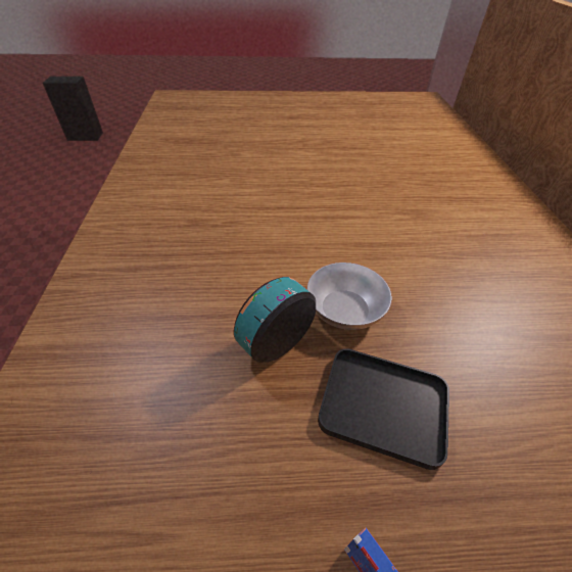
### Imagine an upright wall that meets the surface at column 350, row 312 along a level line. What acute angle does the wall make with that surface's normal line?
about 0 degrees

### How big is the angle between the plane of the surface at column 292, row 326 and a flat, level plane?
about 90 degrees

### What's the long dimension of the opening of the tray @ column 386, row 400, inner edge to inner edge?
about 109 mm

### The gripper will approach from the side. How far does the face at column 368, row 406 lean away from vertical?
about 90 degrees

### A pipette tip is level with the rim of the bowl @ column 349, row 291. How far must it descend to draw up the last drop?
about 28 mm

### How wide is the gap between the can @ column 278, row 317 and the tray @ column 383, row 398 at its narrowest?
about 38 mm

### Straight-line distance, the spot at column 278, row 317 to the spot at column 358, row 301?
about 145 mm

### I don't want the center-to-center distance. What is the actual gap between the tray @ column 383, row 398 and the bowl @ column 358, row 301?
about 21 mm

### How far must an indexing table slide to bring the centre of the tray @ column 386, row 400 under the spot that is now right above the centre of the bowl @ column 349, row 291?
about 121 mm

